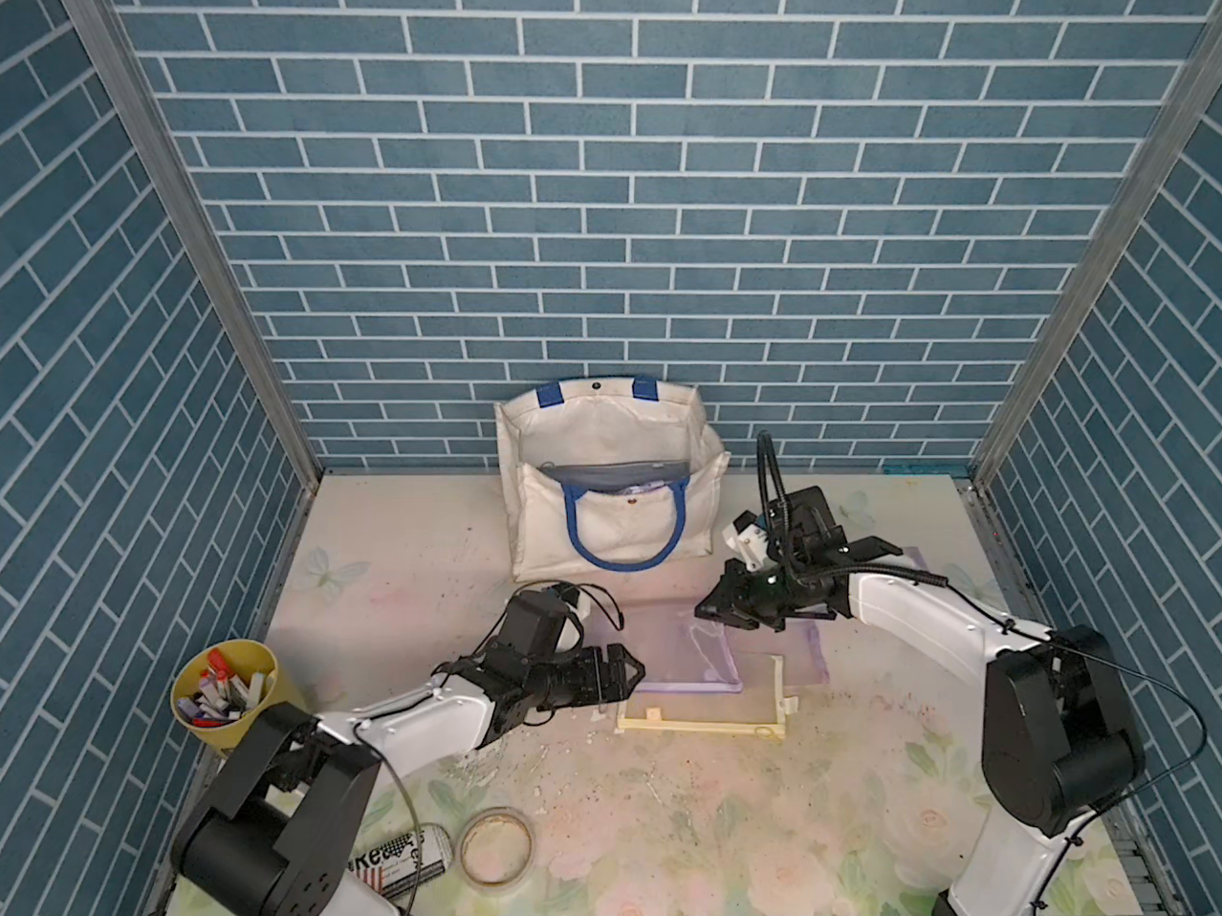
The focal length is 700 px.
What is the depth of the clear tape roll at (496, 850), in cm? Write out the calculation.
Real size ≈ 9.1 cm
Endpoints: (458, 850), (535, 850)
Size in the image = 535 − 458 = 77 px
Distance from the camera = focal length × real size / size in the image = 700 × 9.1 / 77 = 82.7 cm
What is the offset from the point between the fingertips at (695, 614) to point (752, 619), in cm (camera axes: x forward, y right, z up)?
-8.1, 5.9, 0.3
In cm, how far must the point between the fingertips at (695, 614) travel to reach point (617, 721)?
17.9
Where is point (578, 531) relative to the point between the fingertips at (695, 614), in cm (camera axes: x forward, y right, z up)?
5.1, -15.4, 10.8
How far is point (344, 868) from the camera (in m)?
0.48
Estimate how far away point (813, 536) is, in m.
0.75
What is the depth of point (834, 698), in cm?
96.3
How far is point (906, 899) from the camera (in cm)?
81.2
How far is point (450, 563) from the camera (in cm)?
111.4
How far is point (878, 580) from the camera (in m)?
0.65
